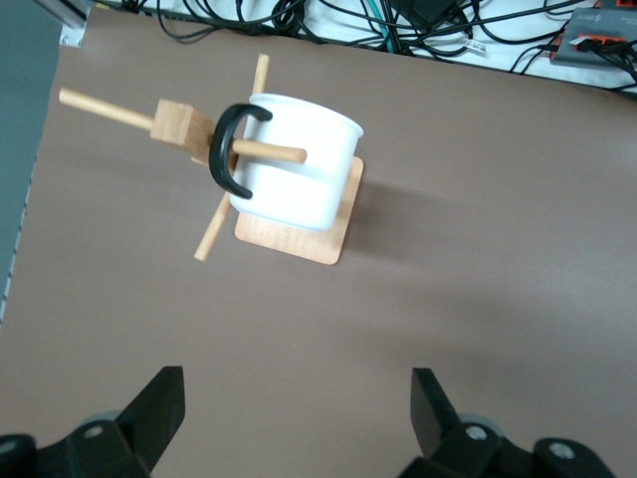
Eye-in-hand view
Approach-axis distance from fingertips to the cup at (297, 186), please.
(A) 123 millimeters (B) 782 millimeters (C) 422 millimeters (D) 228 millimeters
A
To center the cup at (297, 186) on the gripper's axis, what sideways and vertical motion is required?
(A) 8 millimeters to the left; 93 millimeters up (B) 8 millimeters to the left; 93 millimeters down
A
